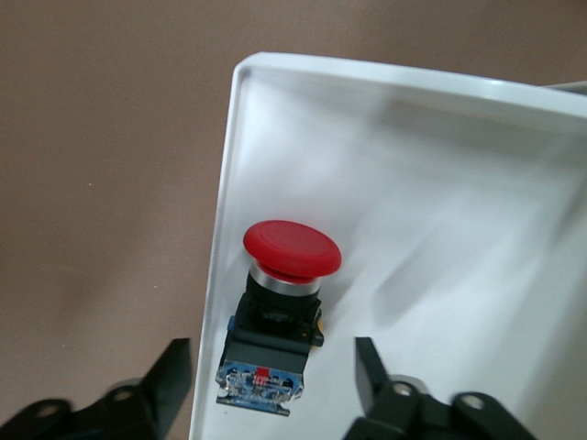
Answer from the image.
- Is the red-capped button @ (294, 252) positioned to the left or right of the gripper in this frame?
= right
